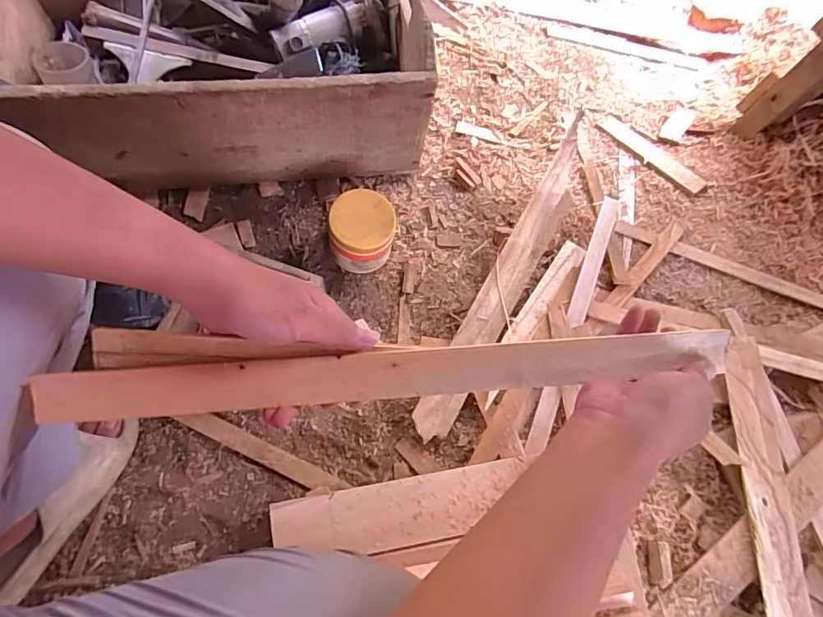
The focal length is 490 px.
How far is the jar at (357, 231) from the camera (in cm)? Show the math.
Endpoints: (362, 188), (362, 274)
Actual span ≈ 13.7 cm
Span in the image = 274 − 188 = 86 px
Depth = focal length × actual span ÷ span in the image = 490 × 13.7 ÷ 86 = 78.1 cm
